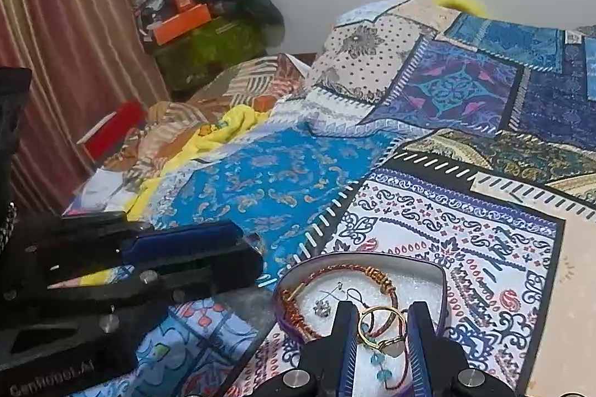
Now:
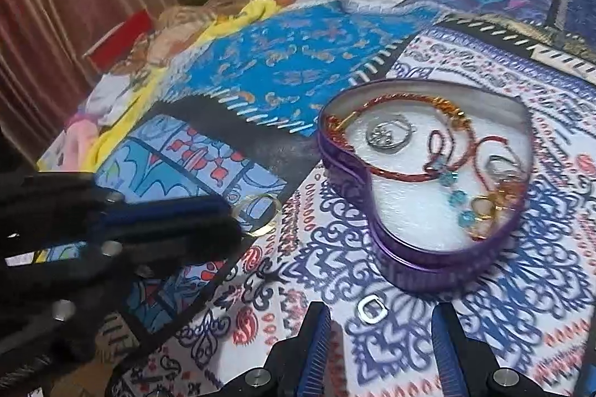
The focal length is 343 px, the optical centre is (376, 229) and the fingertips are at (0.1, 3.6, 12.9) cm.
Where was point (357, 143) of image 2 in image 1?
[306, 311]
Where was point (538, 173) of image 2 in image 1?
[462, 316]
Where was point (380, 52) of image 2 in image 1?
[333, 201]
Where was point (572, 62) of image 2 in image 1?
[510, 187]
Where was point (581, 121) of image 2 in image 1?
[511, 255]
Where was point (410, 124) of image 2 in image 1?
[347, 292]
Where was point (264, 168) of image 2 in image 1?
[240, 319]
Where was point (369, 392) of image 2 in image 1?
out of view
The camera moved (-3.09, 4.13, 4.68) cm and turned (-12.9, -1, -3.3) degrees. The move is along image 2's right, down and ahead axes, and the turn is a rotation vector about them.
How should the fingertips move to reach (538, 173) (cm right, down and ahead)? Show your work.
Same point in image 1: (462, 316)
Lens distortion: too large to triangulate
Depth by eye ≈ 16.9 cm
Right of the camera ≈ 8.8 cm
Down from the camera ≈ -3.0 cm
From the fingertips = (right, down, depth) - fingertips = (8.8, -3.0, 16.9) - (0.1, 3.6, 12.9) = (8.7, -6.6, 4.0) cm
Between the fingers? no
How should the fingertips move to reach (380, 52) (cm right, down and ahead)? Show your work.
Same point in image 1: (333, 201)
Lens distortion: too large to triangulate
Depth by eye ≈ 22.8 cm
Right of the camera ≈ 0.3 cm
Down from the camera ≈ -13.0 cm
From the fingertips = (right, down, depth) - fingertips = (0.3, -13.0, 22.8) - (0.1, 3.6, 12.9) = (0.2, -16.6, 9.9) cm
Between the fingers? no
